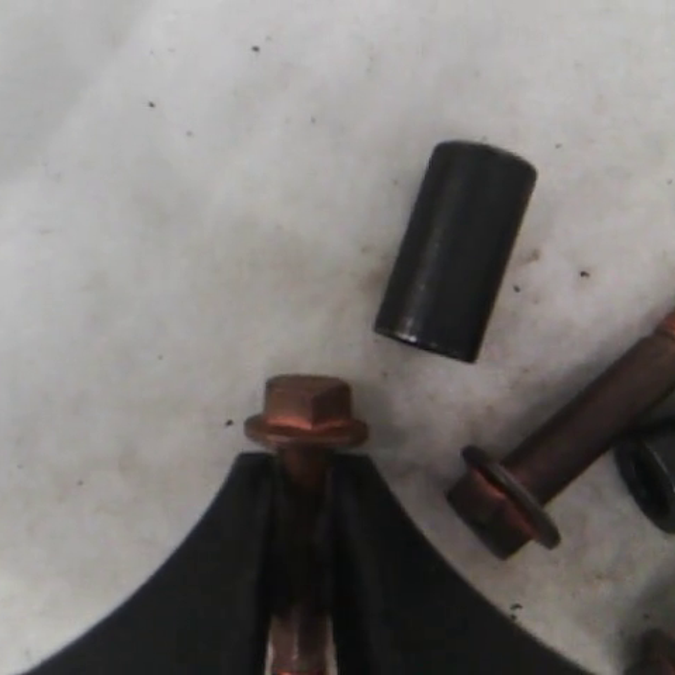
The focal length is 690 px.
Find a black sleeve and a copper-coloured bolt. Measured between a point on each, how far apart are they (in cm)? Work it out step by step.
Black sleeve: pixel (456, 252), depth ≈ 12.4 cm
Copper-coloured bolt: pixel (303, 416), depth ≈ 11.6 cm
Offset in the image plane ≈ 3.9 cm
Depth offset = 12.4 - 11.6 = 0.8 cm
Distance = √(offset in the image plane² + depth offset²) = √(3.9² + 0.8²) = 4.0 cm
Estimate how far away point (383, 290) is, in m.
0.14
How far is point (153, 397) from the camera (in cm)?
13.9
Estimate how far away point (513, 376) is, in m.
0.14
